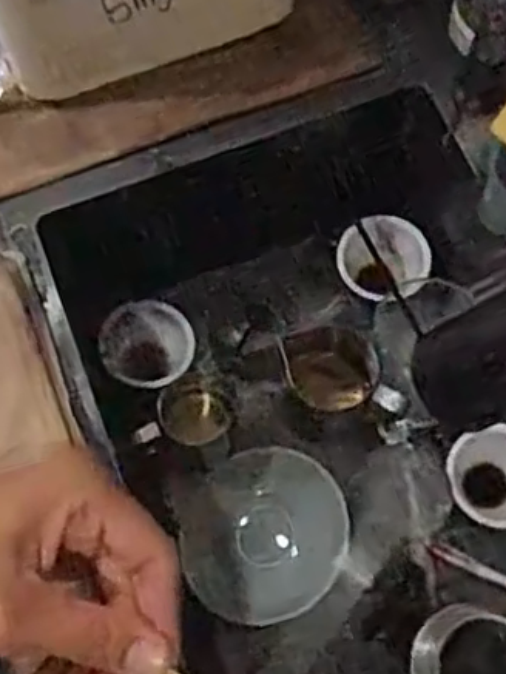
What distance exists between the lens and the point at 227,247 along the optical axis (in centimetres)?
80.6

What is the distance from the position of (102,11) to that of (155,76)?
82 mm

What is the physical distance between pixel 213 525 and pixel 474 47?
0.480m

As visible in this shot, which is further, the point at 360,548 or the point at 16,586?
the point at 360,548

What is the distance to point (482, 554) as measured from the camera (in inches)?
30.86

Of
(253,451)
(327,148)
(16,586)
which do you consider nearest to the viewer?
(16,586)

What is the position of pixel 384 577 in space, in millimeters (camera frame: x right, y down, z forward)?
(117, 213, 804)

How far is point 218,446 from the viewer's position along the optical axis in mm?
843

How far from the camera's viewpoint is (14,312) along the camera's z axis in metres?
0.673

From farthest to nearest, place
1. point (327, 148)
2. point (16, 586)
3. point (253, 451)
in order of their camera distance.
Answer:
point (253, 451)
point (327, 148)
point (16, 586)

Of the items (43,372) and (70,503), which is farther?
(43,372)

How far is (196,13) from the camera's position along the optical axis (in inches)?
27.20

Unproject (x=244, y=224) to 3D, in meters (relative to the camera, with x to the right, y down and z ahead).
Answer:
(-0.008, -0.103, 0.792)

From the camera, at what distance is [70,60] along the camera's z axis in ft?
2.326

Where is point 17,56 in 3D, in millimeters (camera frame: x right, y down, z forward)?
(-193, -230, 704)

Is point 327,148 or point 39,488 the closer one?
point 39,488

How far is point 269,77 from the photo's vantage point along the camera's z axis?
2.424 feet

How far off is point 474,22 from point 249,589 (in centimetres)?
53.0

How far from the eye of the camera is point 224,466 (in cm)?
83.6

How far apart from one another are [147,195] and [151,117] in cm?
6.4

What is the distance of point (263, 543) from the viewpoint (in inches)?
32.30

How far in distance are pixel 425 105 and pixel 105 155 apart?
0.272 metres

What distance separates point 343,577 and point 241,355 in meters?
0.220
